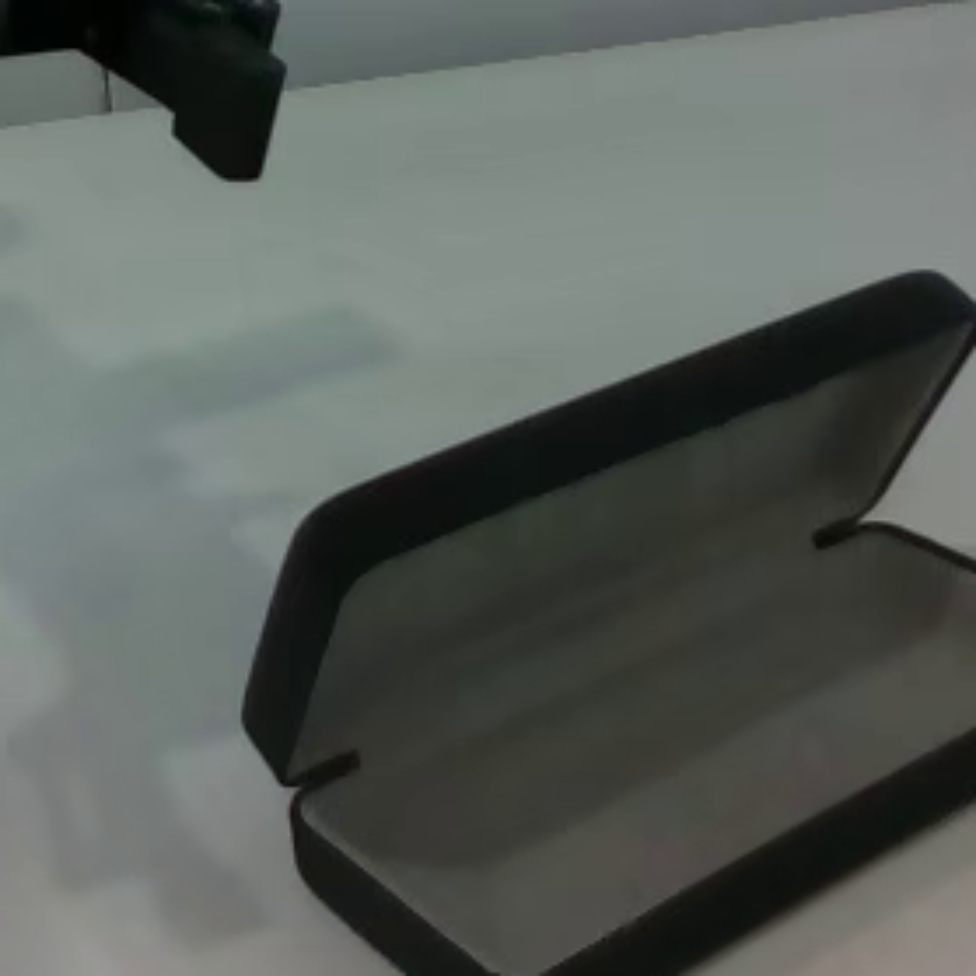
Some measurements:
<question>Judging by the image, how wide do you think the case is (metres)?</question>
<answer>0.100 m</answer>
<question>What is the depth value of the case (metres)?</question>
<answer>0.433 m</answer>
